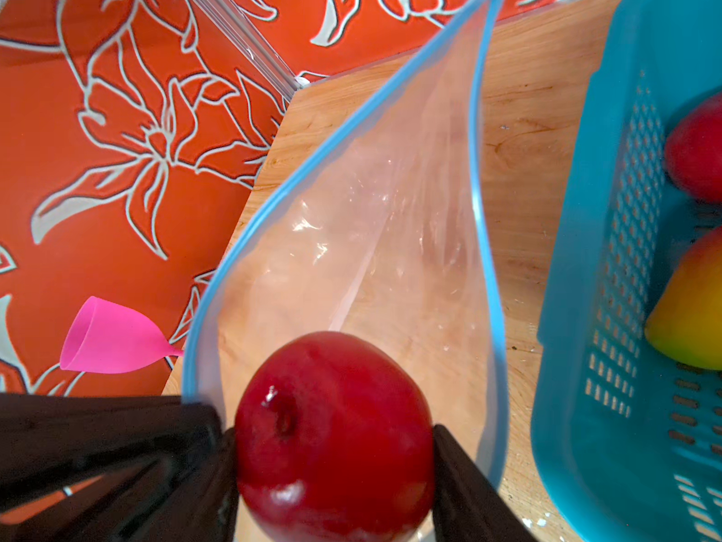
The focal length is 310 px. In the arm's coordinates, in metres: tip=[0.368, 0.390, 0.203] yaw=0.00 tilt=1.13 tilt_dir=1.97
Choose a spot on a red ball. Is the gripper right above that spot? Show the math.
Red ball: at (336, 428)
Spot straight below the gripper: (333, 440)
Gap right in the picture ≈ 0.013 m
Gap up in the picture ≈ 0.002 m
Picture right, in the arm's axes = (cos(yaw), sin(yaw)) = (cos(0.00), sin(0.00)) = (1.000, 0.000)
Picture up, in the arm's axes = (-sin(yaw), cos(yaw)) = (0.000, 1.000)
Move = gap right * picture right + gap up * picture up = 0.013 * (1.000, 0.000) + 0.002 * (0.000, 1.000) = (0.013, 0.002) m
New position = tip + move = (0.368, 0.390) + (0.013, 0.002) = (0.381, 0.392) m
Length of the move = sqrt(0.013^2 + 0.002^2) = 0.013 m
Lined up (within 0.02 m)? 0.013 < 0.02, so yes
